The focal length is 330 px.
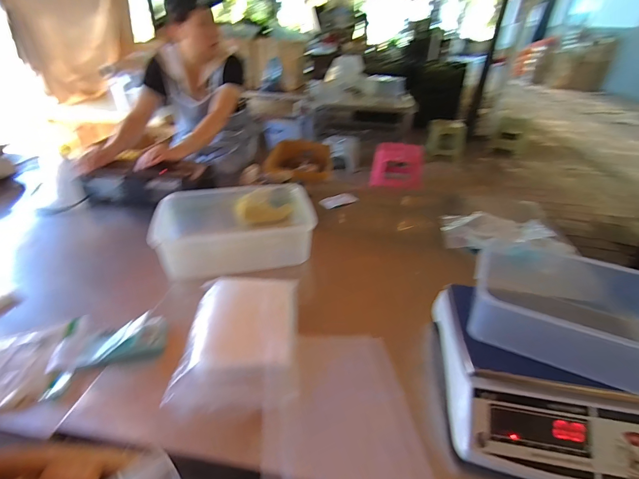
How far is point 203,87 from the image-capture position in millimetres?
1336

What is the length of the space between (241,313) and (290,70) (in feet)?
8.009

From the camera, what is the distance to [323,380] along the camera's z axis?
566 mm

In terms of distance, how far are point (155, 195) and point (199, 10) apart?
693mm

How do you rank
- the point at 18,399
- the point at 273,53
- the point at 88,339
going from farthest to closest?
the point at 273,53 > the point at 88,339 > the point at 18,399

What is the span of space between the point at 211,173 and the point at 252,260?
48.5cm

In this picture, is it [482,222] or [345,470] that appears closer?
[345,470]

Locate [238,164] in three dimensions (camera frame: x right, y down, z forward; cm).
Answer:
(-36.9, -34.0, 149.6)

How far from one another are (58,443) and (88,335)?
186 mm

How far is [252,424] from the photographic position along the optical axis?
1.620ft

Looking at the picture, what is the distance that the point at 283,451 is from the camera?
1.554 ft

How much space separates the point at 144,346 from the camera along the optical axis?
0.586m

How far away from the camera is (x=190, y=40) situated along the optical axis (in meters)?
1.217

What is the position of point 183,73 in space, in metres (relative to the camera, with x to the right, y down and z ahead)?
(-0.529, -0.650, 1.289)

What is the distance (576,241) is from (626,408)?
2369mm

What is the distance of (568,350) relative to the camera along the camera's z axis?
45.9 centimetres

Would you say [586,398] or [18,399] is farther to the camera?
[18,399]

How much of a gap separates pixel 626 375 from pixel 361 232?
236.7cm

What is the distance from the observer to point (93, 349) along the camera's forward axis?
601mm

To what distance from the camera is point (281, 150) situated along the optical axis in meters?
1.605

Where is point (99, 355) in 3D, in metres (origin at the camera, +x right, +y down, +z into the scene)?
(-0.390, 0.205, 0.585)

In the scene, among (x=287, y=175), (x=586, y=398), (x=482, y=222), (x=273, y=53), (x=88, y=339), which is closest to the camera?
(x=586, y=398)
